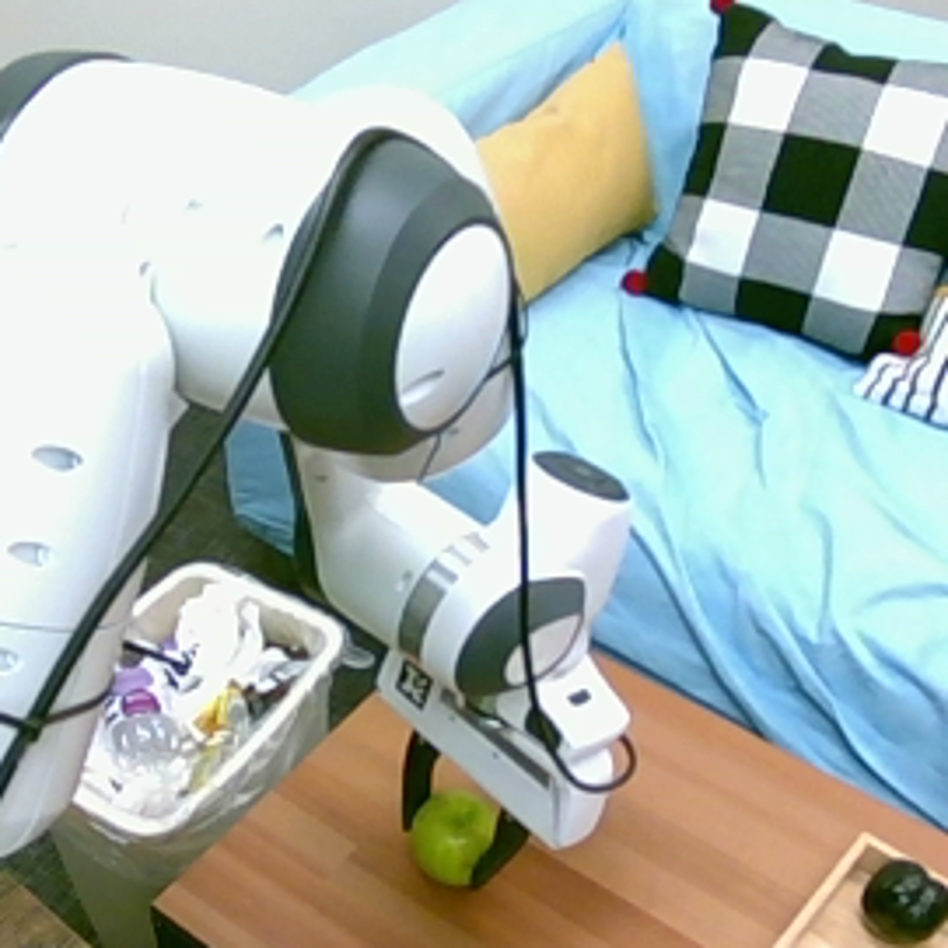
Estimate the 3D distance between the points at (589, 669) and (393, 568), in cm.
19.5
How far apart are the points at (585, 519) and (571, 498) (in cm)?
1.6
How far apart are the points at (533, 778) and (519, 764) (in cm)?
1.4
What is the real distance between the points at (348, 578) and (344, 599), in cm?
1.6
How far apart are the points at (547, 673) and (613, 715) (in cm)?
10.6
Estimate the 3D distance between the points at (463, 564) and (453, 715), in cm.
20.9
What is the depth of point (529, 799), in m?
0.989
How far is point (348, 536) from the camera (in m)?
0.847
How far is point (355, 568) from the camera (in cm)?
85.6
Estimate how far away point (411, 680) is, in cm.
104.2
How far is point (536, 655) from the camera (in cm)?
83.8
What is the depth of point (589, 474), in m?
0.885
